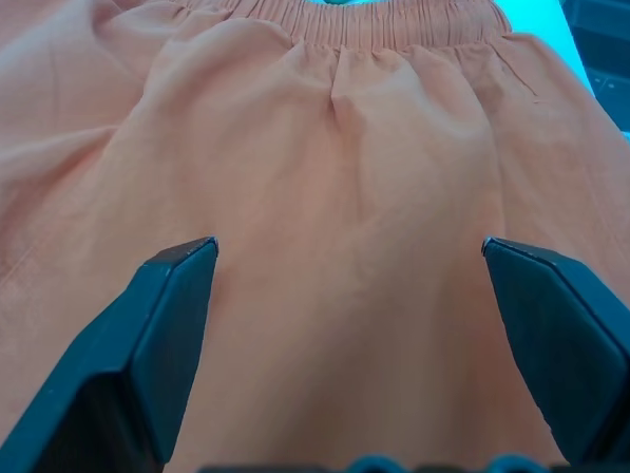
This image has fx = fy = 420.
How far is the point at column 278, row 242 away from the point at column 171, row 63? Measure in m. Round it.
0.10 m

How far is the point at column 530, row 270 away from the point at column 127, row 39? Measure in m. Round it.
0.20 m

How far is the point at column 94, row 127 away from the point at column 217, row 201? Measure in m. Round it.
0.06 m

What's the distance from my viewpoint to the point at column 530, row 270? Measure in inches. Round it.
3 in

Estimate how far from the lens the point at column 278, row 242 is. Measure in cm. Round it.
14 cm

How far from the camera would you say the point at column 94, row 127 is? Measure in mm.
160 mm

